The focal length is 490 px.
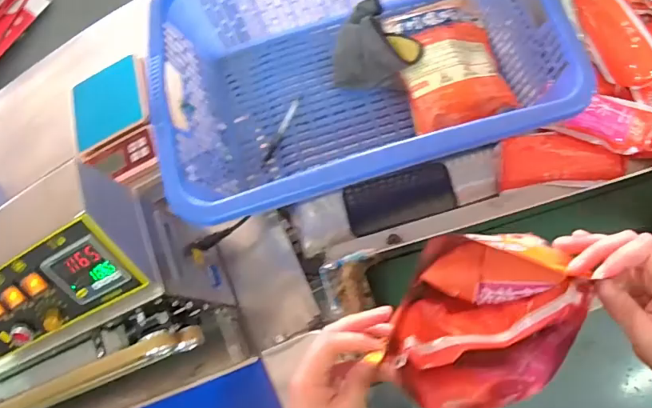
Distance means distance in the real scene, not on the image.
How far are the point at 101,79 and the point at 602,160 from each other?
33.91 inches

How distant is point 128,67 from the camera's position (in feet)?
2.67

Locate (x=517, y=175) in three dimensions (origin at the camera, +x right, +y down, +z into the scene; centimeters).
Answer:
(29.1, -4.6, 71.1)

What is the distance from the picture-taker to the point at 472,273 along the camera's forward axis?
38.5cm

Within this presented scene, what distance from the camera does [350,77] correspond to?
77.4 cm

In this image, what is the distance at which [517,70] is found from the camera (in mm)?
748

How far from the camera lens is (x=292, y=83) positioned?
84.4 cm

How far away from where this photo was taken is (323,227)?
0.76 m

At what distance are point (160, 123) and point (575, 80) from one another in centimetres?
54.0

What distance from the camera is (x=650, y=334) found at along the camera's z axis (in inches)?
11.22

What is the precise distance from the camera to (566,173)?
0.68 m

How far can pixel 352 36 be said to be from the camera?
78.8 centimetres

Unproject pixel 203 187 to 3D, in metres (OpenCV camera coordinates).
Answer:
(-0.169, -0.024, 0.661)

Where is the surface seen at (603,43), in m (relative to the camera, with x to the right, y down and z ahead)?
(0.427, -0.262, 0.657)
